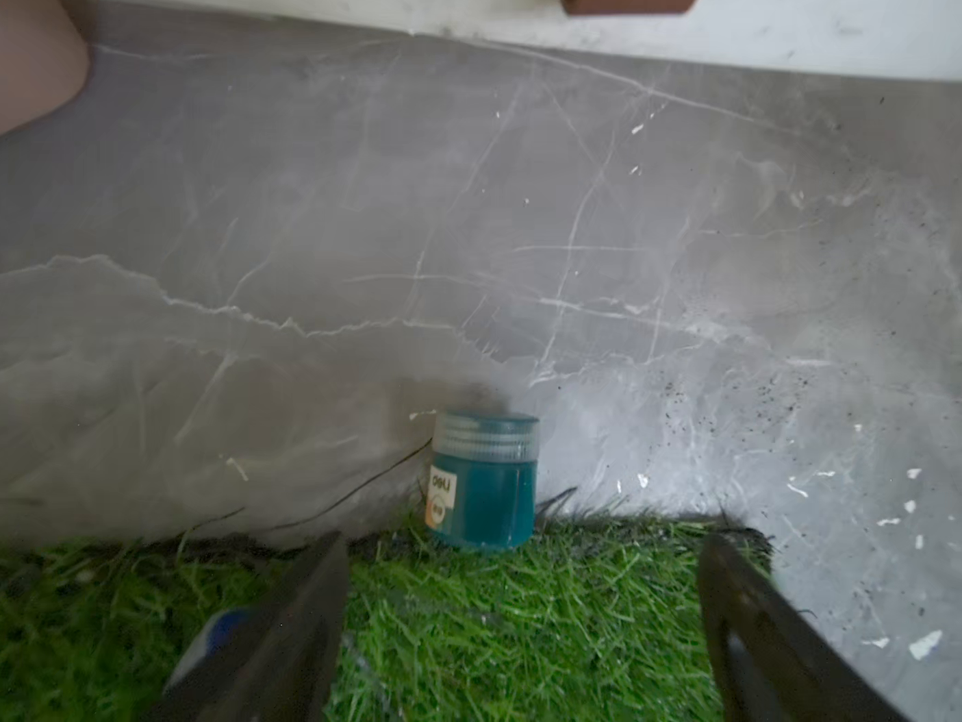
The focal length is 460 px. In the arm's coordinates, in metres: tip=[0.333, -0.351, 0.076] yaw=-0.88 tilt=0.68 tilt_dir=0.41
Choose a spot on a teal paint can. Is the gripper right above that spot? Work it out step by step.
Teal paint can: at (483, 483)
Spot straight below the gripper: (489, 514)
Gap right in the image ≈ -0.001 m
Gap up in the image ≈ 0.008 m
Image right, in the arm's axes = (cos(yaw), sin(yaw)) = (cos(-0.88), sin(-0.88)) = (0.637, -0.771)
Image up, in the arm's axes = (-sin(yaw), cos(yaw)) = (0.771, 0.637)
Move = gap right × image right + gap up × image up = -0.001 × (0.637, -0.771) + 0.008 × (0.771, 0.637) = (0.006, 0.006) m
Target = tip + move = (0.333, -0.351) + (0.006, 0.006) = (0.339, -0.345) m
Distance to move = √(0.006² + 0.006²) = 0.008 m
Lined up (within 0.02 m)? 0.008 < 0.02, so yes
